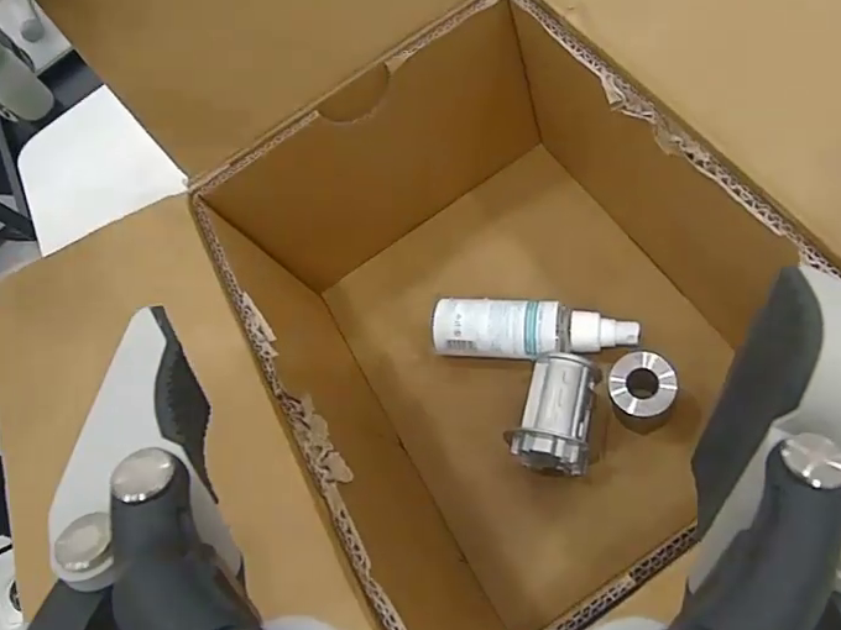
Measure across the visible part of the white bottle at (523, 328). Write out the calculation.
Physical span ~ 13.5 cm
Opposite edges: (432, 327), (639, 331)
Apparent span = sqrt((639 - 432)**2 + (331 - 327)**2) = 207 px
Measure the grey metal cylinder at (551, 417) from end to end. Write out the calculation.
Physical span ~ 6.9 cm
Opposite edges: (545, 471), (560, 352)
Apparent span = sqrt((560 - 545)**2 + (471 - 352)**2) = 120 px
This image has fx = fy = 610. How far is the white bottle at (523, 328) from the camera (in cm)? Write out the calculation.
Depth = focal length * physical span / apparent span = 610 * 13.5 / 207 = 39.8 cm
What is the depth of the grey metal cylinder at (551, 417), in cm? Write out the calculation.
Depth = focal length * physical span / apparent span = 610 * 6.9 / 120 = 35.1 cm
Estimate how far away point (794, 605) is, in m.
0.065
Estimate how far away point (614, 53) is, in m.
0.314
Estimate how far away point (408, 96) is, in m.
0.392
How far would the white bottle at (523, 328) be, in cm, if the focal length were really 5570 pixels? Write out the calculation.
Depth = focal length * physical span / apparent span = 5570 * 13.5 / 207 = 363.3 cm
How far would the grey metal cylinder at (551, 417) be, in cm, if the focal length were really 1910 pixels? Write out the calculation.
Depth = focal length * physical span / apparent span = 1910 * 6.9 / 120 = 109.8 cm
